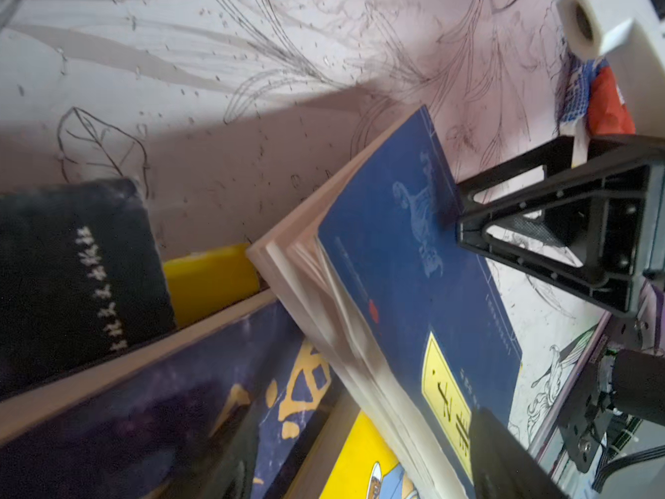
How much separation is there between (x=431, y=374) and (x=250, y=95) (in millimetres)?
150

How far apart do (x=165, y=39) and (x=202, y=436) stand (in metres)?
0.151

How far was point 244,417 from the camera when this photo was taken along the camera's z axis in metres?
0.091

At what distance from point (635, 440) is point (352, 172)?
507 mm

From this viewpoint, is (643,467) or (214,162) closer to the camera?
(214,162)

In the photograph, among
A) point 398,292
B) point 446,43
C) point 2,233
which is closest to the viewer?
point 2,233

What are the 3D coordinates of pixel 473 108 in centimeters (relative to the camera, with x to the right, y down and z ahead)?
(11.3, -10.6, 25.4)

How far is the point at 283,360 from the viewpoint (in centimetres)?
12.1

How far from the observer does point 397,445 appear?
0.135 meters

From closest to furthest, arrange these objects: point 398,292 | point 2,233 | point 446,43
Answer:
point 2,233, point 398,292, point 446,43

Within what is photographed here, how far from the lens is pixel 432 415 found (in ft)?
0.424

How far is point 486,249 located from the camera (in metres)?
0.162

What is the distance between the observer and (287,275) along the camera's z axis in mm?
105

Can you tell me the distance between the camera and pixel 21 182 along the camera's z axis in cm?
13.1

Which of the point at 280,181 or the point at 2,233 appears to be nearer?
the point at 2,233

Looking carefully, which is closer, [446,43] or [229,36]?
[229,36]

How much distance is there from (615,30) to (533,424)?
0.296 metres

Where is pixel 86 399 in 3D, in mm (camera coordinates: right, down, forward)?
(-53, 31, 79)

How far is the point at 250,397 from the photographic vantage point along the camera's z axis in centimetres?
11.1

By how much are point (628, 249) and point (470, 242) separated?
2.54 inches

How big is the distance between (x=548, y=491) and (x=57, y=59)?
0.649ft

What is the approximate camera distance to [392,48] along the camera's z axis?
214 millimetres

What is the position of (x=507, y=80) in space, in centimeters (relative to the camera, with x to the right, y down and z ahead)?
(15.5, -14.1, 27.6)
